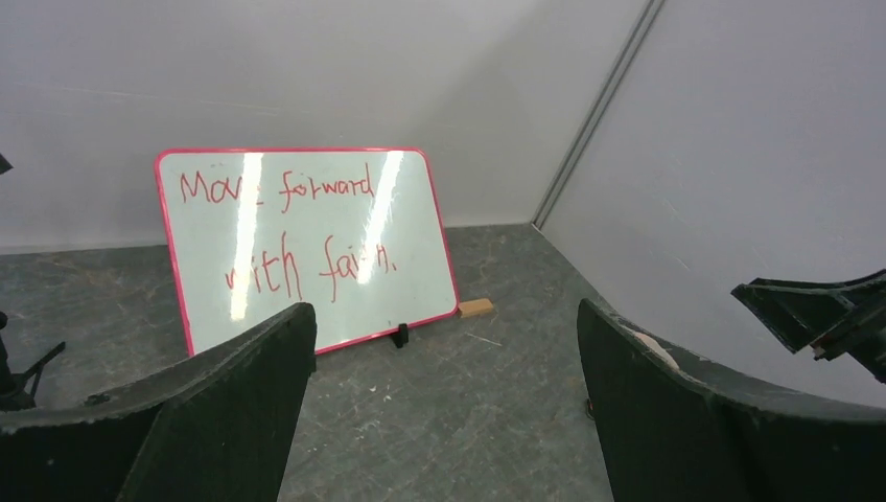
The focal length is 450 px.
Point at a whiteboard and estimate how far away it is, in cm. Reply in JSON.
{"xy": [303, 225], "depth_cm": 65.2}
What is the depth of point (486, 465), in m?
0.610
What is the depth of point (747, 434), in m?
0.063
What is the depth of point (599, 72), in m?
0.990
